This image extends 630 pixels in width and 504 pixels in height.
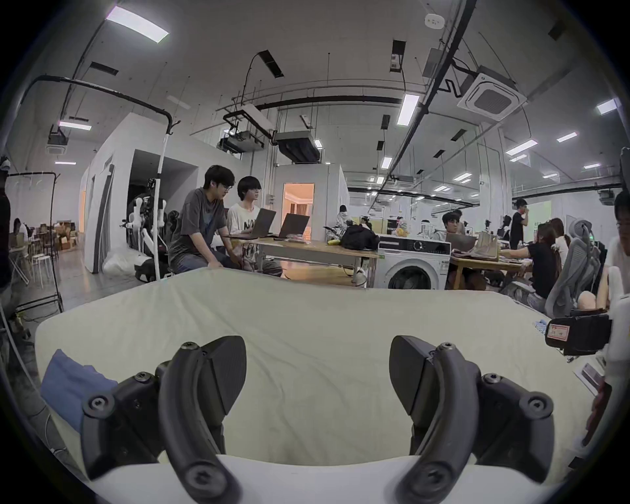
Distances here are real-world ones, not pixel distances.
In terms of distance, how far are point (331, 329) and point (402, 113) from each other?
434.2 centimetres

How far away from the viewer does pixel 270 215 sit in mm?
1365

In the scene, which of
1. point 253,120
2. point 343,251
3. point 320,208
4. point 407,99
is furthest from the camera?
point 320,208

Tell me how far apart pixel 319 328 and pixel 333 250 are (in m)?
0.687

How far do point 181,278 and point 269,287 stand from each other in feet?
1.585

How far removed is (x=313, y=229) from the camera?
6372mm

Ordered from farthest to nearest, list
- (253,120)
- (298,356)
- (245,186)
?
(253,120)
(245,186)
(298,356)

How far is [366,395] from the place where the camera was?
275mm

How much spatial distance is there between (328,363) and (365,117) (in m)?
7.253

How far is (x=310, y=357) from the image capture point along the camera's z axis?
0.389 meters

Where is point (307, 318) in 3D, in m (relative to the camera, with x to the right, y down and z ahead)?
(-0.027, 0.215, 0.585)

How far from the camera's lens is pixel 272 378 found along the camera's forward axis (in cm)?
31.0

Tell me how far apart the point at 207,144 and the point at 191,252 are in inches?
183.13

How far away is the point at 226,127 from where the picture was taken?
4.618 meters

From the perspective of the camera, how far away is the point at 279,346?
41.8 cm

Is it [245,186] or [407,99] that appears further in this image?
[407,99]

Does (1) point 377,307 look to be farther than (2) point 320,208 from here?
No

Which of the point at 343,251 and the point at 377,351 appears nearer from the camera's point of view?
the point at 377,351

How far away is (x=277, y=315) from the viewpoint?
1.918 ft

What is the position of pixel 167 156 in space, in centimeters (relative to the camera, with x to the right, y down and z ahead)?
(-341.5, -222.4, 302.6)

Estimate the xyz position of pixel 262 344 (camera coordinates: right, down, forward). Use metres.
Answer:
(-0.132, 0.229, 0.421)

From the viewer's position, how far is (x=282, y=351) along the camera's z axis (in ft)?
1.311

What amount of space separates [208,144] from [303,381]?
589.3 centimetres
